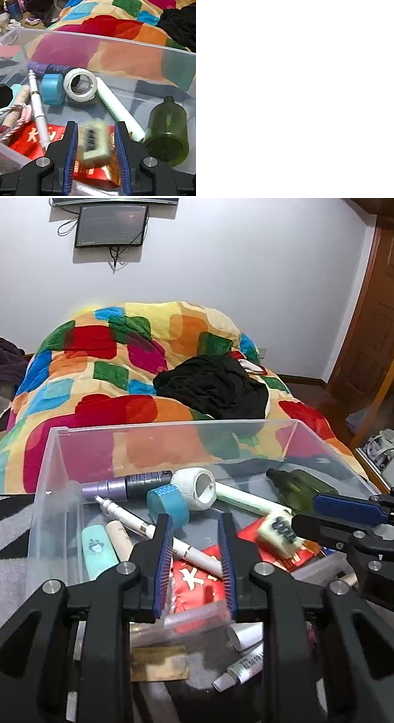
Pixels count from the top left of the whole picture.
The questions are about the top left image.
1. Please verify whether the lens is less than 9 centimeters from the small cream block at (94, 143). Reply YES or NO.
NO
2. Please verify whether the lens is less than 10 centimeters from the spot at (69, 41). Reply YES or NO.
NO
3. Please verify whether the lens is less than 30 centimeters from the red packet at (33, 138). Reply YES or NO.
YES
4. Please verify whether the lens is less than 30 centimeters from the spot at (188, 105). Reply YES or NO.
YES
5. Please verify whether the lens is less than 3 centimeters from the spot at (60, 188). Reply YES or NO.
NO
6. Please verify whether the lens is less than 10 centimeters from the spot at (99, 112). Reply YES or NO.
NO
